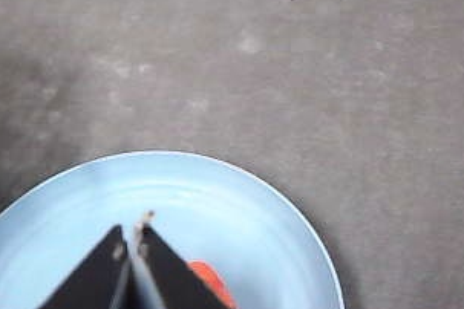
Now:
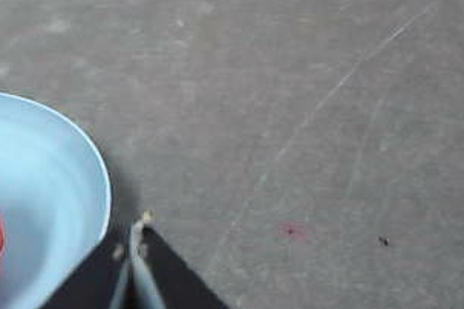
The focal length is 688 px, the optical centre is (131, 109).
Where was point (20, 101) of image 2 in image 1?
[238, 170]
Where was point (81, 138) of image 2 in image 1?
[304, 223]
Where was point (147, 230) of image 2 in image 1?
on the gripper
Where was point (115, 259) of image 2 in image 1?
on the gripper
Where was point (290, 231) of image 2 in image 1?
out of view
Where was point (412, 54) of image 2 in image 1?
out of view
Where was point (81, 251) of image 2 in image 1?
out of view
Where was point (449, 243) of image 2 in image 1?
out of view
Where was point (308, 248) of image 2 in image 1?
out of view
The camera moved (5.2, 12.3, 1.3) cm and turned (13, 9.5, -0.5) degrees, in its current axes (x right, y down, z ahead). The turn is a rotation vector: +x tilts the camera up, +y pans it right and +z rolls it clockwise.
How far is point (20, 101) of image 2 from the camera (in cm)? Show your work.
In image 1: (238, 170)
Lens distortion: small
Corrected for the turn = (238, 170) rotated by (-13, -9.5, 0.5) degrees = (124, 332)
Parallax in y = 332 − 101 = 231 px
Pixels from centre = 332 − 109 = 223 px
Depth = (focal length × move down − pixels from centre × move ahead) / parallax = (688 × 12.3 − 223 × 1.3) / 231 = (8462.4 − 289.9) / 231 = 8172.5 / 231 = 35.4 cm
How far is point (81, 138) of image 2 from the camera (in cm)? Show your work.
In image 1: (304, 223)
Lens distortion: small
Corrected for the turn = (304, 223) rotated by (-13, -9.5, 0.5) degrees = (192, 388)
Parallax in y = 388 − 138 = 250 px
Pixels from centre = 388 − 109 = 279 px
Depth = (focal length × move down − pixels from centre × move ahead) / parallax = (688 × 12.3 − 279 × 1.3) / 250 = (8462.4 − 362.7) / 250 = 8099.7 / 250 = 32.4 cm
